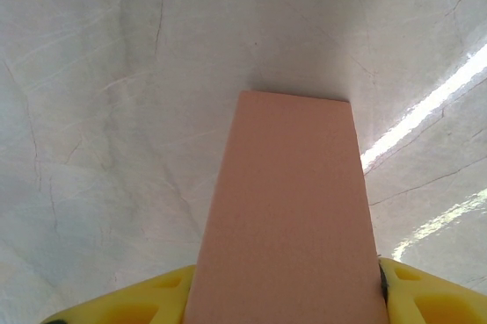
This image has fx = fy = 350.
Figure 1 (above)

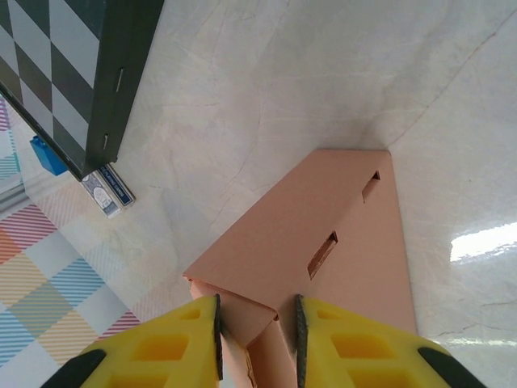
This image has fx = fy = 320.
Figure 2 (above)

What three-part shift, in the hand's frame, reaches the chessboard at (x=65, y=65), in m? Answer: 0.12 m to the left, 0.06 m up, 0.15 m forward.
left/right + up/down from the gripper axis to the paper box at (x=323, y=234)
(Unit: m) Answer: 0.02 m to the right, 0.01 m up.
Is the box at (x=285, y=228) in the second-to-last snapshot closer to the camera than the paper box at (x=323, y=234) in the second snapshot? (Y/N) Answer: Y.
